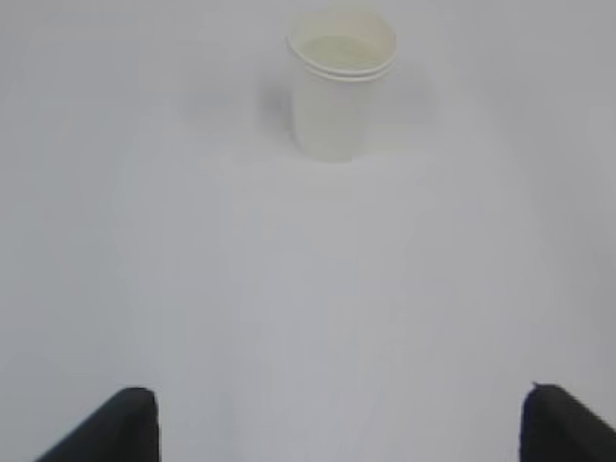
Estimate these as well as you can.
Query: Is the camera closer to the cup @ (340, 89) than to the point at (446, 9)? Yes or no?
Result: yes
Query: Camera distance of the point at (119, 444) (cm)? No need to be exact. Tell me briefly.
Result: Close to 10cm.
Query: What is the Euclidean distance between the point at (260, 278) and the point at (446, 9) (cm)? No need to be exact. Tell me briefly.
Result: 33cm or so.
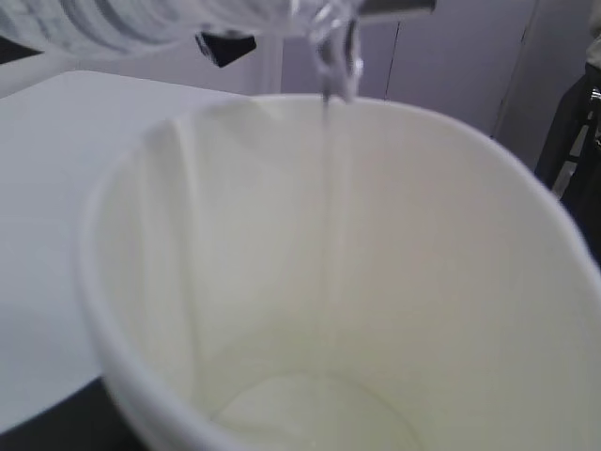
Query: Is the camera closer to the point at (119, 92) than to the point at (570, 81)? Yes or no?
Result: yes
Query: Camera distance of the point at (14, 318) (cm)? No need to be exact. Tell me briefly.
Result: Close to 27cm.
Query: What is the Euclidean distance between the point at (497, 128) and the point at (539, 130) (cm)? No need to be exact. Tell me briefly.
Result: 12cm or so.
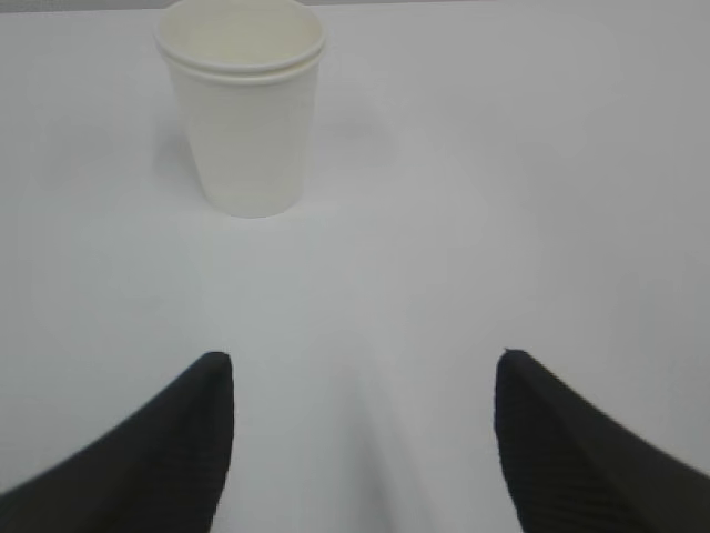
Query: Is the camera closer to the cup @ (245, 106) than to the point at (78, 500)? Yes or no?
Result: no
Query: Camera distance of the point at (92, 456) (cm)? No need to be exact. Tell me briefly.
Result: Close to 8cm.
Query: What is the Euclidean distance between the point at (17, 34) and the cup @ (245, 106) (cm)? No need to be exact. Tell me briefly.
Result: 27cm or so.
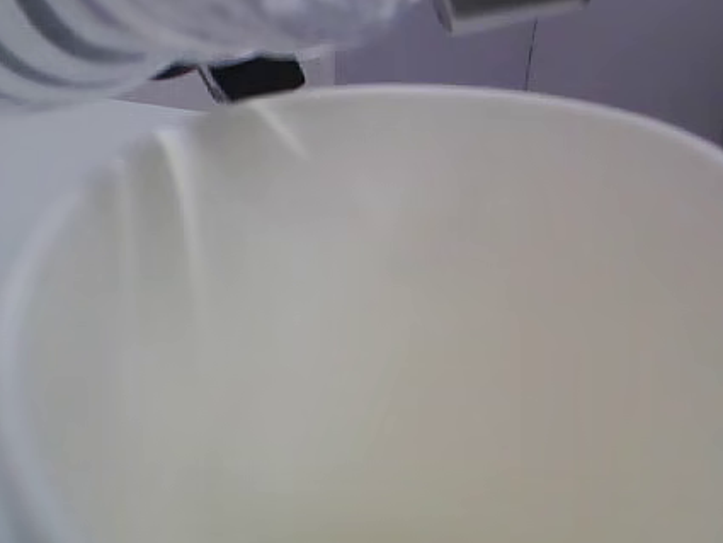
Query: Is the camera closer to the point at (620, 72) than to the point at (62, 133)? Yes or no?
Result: no
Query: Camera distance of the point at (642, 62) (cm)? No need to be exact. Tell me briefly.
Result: Close to 137cm.
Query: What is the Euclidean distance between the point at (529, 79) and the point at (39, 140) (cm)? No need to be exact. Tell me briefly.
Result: 101cm or so.
